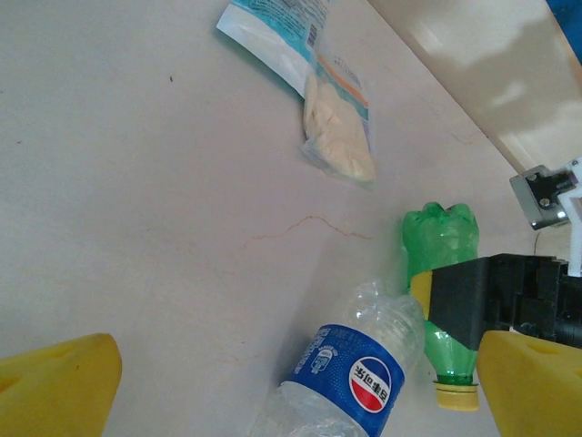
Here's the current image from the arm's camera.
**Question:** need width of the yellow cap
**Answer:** 0.017 m.

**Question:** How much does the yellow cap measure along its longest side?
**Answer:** 0.029 m.

